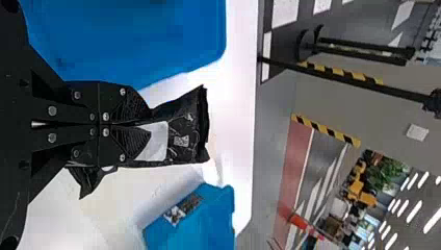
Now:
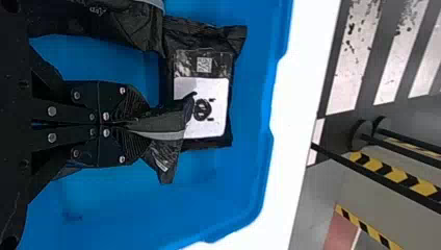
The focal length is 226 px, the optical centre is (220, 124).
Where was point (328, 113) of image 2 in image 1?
[273, 26]
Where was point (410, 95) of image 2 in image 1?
[344, 0]
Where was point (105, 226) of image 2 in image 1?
[98, 70]
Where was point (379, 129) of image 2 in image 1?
[320, 38]
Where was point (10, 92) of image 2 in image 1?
on the gripper
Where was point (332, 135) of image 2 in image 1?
[280, 48]
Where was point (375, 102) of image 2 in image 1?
[315, 11]
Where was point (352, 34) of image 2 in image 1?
out of view
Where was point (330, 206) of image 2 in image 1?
[287, 117]
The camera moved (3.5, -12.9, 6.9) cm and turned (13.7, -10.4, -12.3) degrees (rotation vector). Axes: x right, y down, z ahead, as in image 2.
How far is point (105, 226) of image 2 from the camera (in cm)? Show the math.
Same point in image 1: (98, 70)
Lens distortion: small
Without the rotation = (98, 70) rotated by (-13.7, 10.4, 12.3) degrees = (157, 109)
Shift in y = 109 - 226 = -117 px
Pixels from centre = 109 - 124 = -15 px
Depth = (focal length × move down - pixels from centre × move ahead) / shift = (226 × (-12.9) - (-15) × 6.9) / (-117) = (-2915.4 - (-103.5)) / (-117) = -2811.9 / (-117) = 24.0 cm
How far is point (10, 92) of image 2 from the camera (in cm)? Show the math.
Same point in image 1: it moves with the camera, so can't triangulate
Depth ≈ 8.2 cm
